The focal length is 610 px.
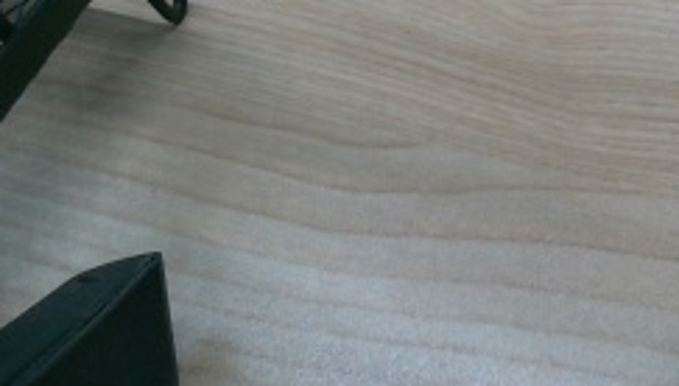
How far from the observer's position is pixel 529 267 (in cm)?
10.4

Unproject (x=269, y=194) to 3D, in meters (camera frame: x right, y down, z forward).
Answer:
(-0.013, 0.000, 0.117)

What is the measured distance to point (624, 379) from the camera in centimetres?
9.2

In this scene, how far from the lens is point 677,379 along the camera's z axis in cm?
9.1

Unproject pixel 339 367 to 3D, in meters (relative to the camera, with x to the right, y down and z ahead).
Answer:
(0.000, 0.029, 0.099)

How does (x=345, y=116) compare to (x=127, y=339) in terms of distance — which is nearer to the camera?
(x=127, y=339)

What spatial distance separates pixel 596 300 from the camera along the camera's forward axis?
99 millimetres

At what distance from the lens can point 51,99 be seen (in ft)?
0.441

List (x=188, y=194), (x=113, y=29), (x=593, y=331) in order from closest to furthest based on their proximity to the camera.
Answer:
(x=593, y=331), (x=188, y=194), (x=113, y=29)

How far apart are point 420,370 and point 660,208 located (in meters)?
0.054

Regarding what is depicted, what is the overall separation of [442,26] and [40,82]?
0.087m

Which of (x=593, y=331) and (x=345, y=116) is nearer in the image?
(x=593, y=331)

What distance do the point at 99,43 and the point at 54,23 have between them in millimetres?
45

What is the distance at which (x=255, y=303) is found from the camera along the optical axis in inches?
4.17

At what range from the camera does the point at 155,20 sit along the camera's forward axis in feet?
0.471

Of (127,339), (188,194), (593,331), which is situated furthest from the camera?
(188,194)

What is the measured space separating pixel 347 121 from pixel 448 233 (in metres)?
0.032

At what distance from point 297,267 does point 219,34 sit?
60 millimetres

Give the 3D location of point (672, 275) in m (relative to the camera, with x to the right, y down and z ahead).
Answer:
(0.059, 0.014, 0.100)

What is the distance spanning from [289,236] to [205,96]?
0.125 ft

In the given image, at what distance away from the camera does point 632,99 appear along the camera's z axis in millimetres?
120

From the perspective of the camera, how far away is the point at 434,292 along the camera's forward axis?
103 millimetres
